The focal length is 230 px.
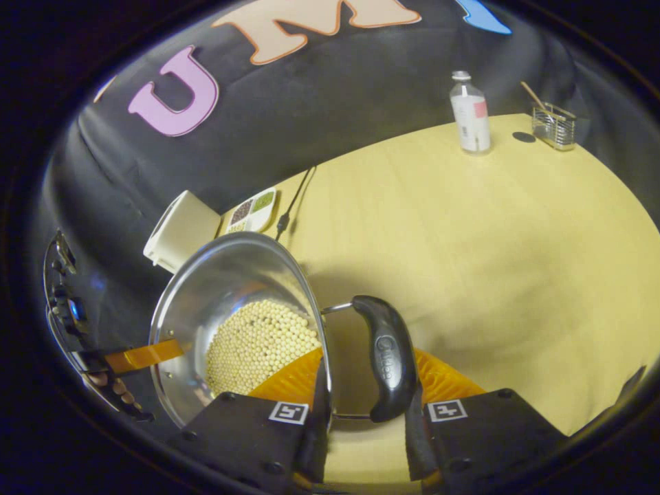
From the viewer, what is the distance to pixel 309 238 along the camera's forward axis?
0.400m

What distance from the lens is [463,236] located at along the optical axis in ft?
0.827

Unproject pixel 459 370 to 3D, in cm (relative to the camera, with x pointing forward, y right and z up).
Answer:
(16.5, 12.8, -14.7)

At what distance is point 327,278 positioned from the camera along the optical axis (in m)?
0.325

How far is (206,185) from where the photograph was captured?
1.875 feet

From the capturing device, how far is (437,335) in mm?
201

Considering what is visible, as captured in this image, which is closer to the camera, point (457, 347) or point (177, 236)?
point (457, 347)

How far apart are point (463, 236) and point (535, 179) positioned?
19.7cm

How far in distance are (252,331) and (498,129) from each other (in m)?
0.635

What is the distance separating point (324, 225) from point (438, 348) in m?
0.295

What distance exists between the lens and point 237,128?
432 millimetres

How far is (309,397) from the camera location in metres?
0.078

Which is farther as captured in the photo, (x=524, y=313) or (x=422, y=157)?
(x=422, y=157)

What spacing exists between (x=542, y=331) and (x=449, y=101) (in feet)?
1.835

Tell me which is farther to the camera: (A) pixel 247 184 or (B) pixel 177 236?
(A) pixel 247 184

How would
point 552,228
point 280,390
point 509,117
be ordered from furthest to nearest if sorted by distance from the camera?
1. point 509,117
2. point 552,228
3. point 280,390

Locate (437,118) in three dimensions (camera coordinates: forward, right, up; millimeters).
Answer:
(411, 250, 370)

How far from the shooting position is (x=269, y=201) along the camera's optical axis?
51.6cm

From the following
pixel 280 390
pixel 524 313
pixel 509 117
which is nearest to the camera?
pixel 280 390

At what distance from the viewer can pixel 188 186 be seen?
1.840ft

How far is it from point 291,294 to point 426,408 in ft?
0.560

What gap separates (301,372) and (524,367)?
220 millimetres

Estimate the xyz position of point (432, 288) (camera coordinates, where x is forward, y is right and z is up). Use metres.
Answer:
(0.236, 0.120, -0.055)
